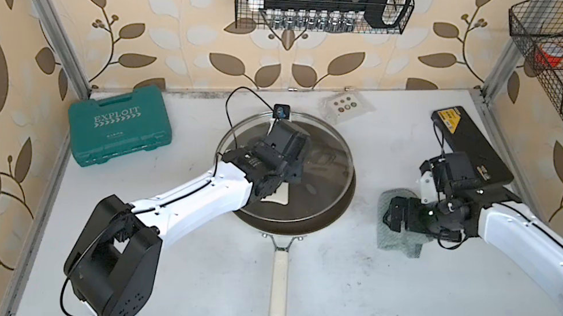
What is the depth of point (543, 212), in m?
1.036
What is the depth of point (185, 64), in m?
1.188
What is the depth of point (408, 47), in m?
1.139
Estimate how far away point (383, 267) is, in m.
0.905
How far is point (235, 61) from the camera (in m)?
1.183
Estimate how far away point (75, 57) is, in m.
1.171
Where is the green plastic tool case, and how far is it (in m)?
(108, 126), 1.085 m
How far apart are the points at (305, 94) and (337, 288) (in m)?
0.557
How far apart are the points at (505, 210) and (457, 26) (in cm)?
65.6
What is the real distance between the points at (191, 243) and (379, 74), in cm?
70.3
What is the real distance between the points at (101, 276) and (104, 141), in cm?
62.2
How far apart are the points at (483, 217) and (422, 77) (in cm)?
70.4
